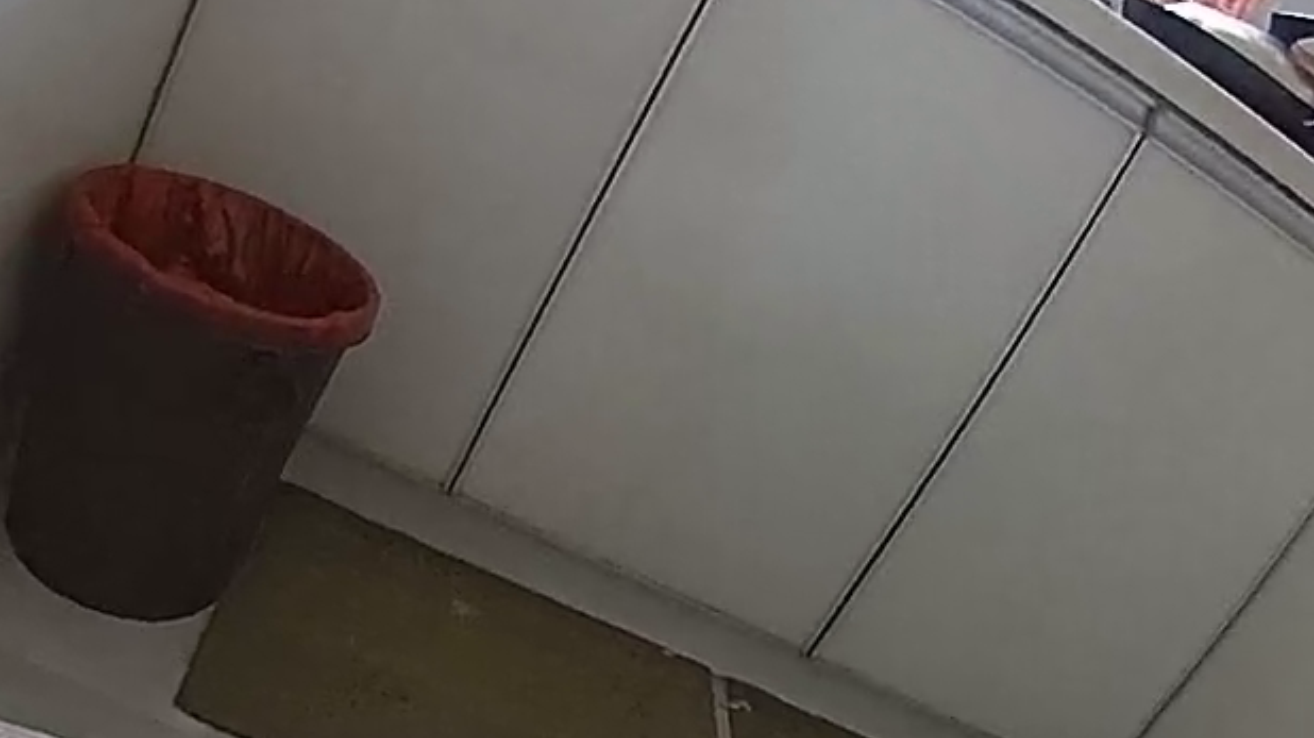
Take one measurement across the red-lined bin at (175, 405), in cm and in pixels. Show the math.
Actual span: about 37.2 cm
Opposite edges: (32, 577), (249, 194)
Span in pixels = sqrt((249 - 32)^2 + (577 - 194)^2) = 440 px
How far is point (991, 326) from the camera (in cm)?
115.3
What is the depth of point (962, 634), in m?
1.317
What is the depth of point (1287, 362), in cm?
114.4
